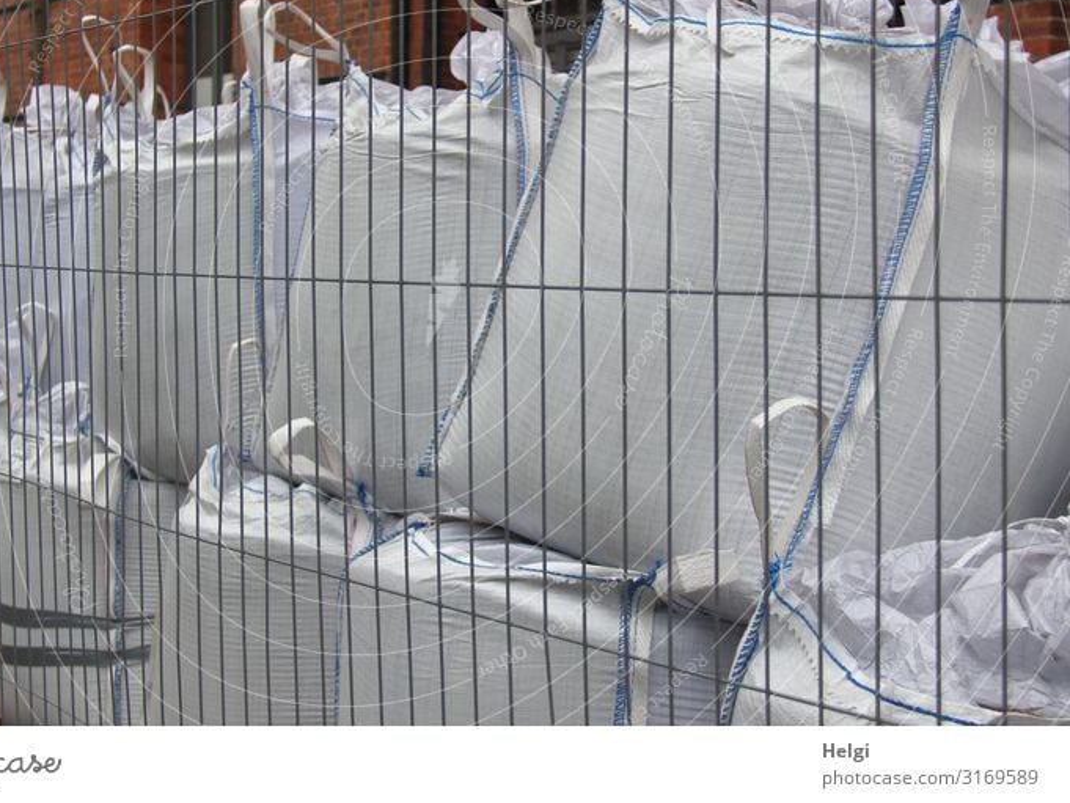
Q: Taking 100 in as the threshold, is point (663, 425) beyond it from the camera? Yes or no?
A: yes
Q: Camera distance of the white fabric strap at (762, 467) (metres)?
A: 3.424 m
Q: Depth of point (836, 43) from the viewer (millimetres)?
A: 3626 mm
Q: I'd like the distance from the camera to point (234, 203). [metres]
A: 4.861 m
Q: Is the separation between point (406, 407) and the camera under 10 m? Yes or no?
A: yes
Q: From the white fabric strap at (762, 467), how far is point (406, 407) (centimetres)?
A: 114.5 cm
